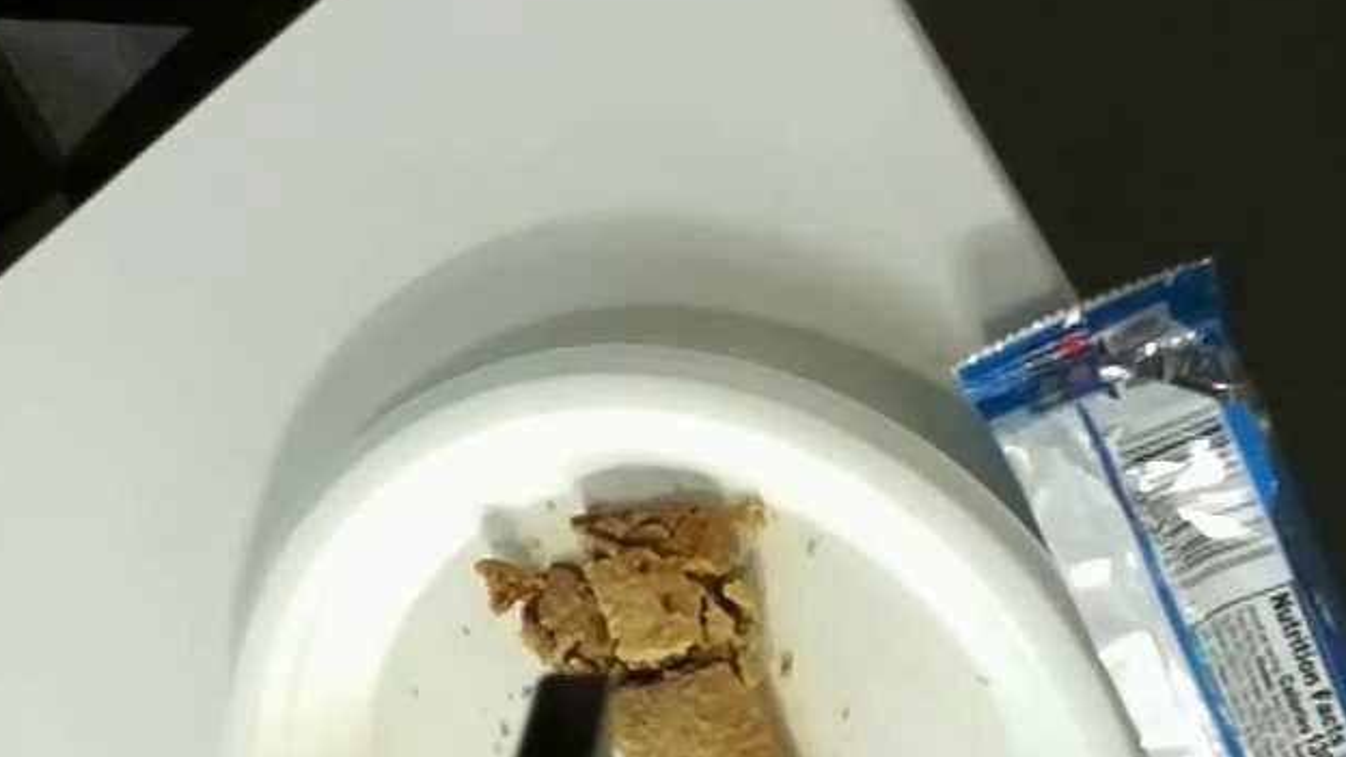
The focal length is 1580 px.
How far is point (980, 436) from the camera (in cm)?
31.6
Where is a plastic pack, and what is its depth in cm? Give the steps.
Location: (1118, 404)
Endpoints: (1093, 642), (1317, 556)
Size in the image = √((1317 − 1093)² + (642 − 556)²) = 240 px
Physical size ≈ 4.1 cm
Distance from the camera = focal length × physical size / size in the image = 1580 × 4.1 / 240 = 27.0 cm
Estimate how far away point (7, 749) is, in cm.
42.6
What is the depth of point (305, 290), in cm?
35.7
